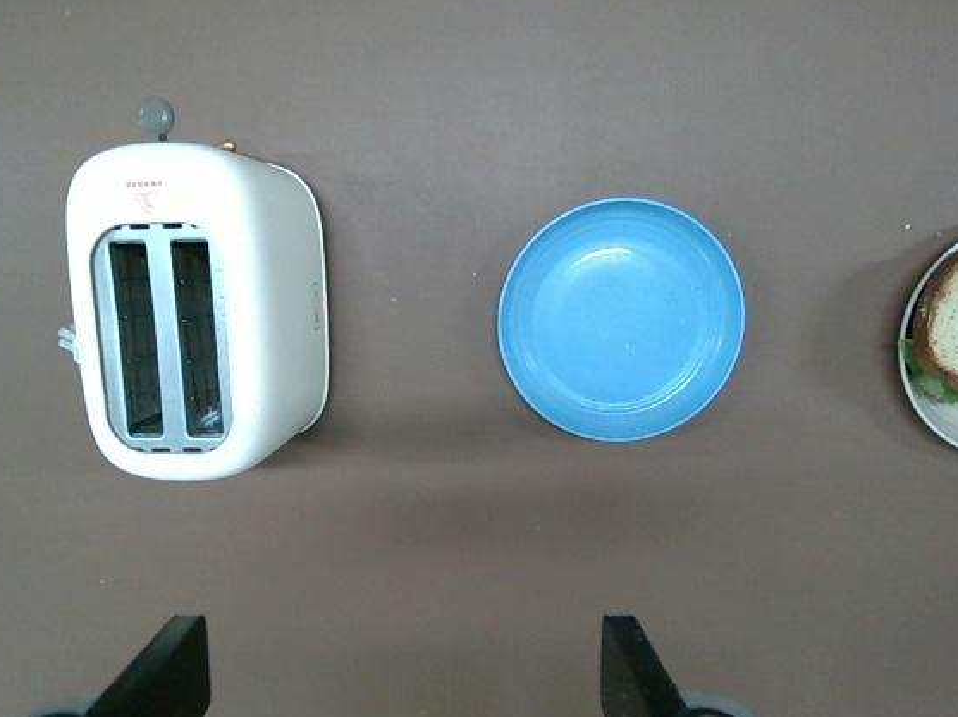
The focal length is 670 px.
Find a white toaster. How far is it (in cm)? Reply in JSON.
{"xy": [196, 339], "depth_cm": 44.8}
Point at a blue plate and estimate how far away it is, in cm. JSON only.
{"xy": [621, 317], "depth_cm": 55.9}
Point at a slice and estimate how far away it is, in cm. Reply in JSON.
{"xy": [953, 313], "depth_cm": 50.5}
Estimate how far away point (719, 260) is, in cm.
53.1
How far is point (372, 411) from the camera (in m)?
0.60
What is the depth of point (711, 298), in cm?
54.5
